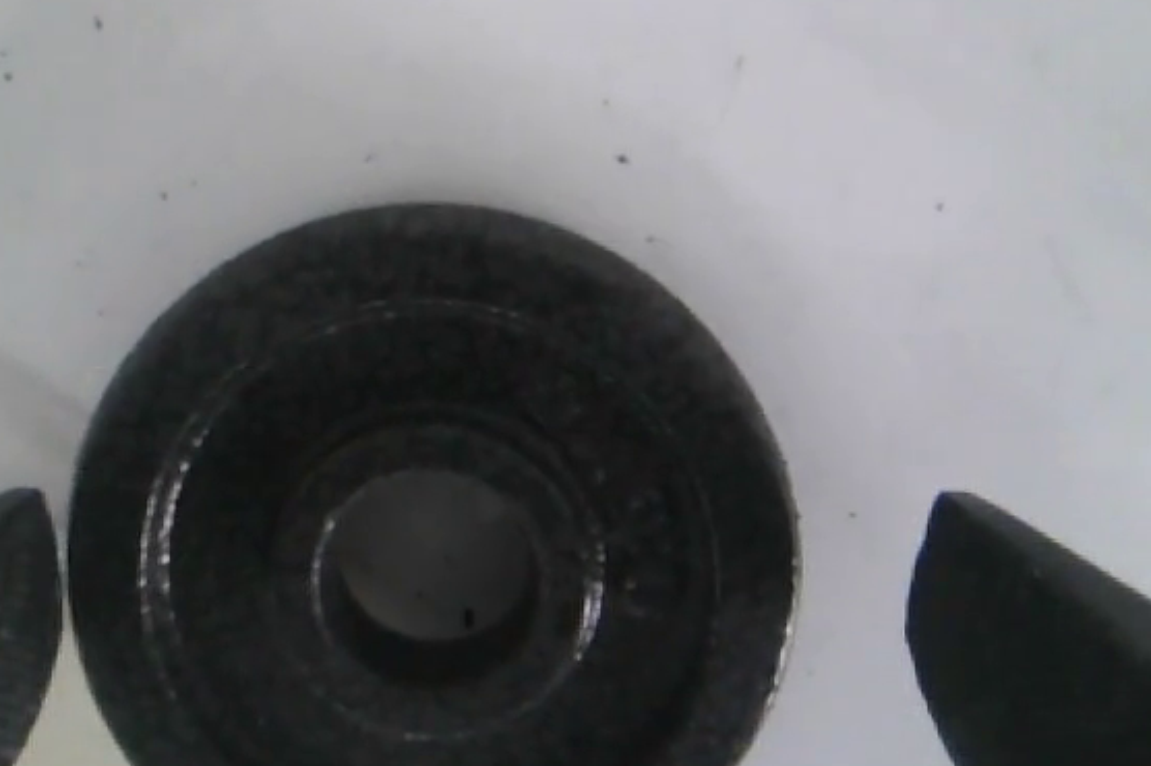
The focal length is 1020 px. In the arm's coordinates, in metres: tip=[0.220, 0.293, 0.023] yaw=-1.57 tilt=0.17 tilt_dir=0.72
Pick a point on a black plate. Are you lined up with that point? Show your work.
Black plate: at (437, 539)
Where the gripper would land: (501, 521)
Gap right in the image ≈ -0.010 m
Gap up in the image ≈ -0.009 m
Image right, in the arm's axes = (cos(yaw), sin(yaw)) = (cos(-1.57), sin(-1.57)) = (0.001, -1.000)
Image up, in the arm's axes = (-sin(yaw), cos(yaw)) = (1.000, 0.001)
Move = gap right × image right + gap up × image up = -0.010 × (0.001, -1.000) + (-0.009) × (1.000, 0.001) = (-0.009, 0.010) m
New position = tip + move = (0.220, 0.293) + (-0.009, 0.010) = (0.211, 0.303) m
Length of the move = √((-0.009)² + 0.010²) = 0.013 m
Lined up (within 0.02 m)? 0.013 < 0.02, so yes
